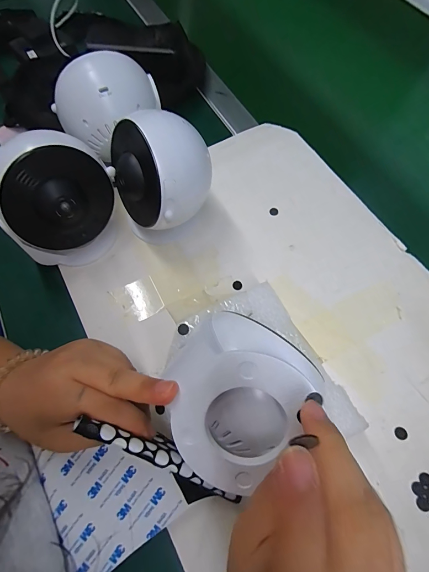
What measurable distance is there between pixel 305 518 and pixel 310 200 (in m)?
0.349

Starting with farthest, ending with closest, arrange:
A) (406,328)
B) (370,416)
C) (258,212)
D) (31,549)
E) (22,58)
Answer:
(22,58) > (258,212) > (406,328) > (370,416) > (31,549)

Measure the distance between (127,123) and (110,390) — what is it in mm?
225

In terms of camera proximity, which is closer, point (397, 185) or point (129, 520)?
point (129, 520)

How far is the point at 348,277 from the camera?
339mm

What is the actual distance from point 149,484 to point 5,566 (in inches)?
4.03

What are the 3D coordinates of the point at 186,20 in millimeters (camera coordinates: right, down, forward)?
(-100, -939, 1092)

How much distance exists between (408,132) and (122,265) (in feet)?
3.749

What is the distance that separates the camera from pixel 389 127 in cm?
108.4

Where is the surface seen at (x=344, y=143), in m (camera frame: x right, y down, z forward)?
(0.499, -0.549, 1.216)

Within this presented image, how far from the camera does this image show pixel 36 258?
314mm

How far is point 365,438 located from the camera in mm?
276

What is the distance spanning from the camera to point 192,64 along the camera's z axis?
435 mm

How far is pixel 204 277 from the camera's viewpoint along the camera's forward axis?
0.336 meters

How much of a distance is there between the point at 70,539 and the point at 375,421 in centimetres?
26.8

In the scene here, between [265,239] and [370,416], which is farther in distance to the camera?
[265,239]

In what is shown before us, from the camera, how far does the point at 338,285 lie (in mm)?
335

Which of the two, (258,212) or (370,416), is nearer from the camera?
(370,416)

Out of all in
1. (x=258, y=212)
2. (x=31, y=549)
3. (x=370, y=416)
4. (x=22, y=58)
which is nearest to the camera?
(x=31, y=549)

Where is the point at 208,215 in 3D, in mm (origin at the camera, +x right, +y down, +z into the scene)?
(-7, -85, 369)

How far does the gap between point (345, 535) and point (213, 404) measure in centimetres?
9.5

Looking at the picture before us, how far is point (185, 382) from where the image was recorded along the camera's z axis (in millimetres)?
179

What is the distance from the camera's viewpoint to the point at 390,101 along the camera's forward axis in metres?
1.060
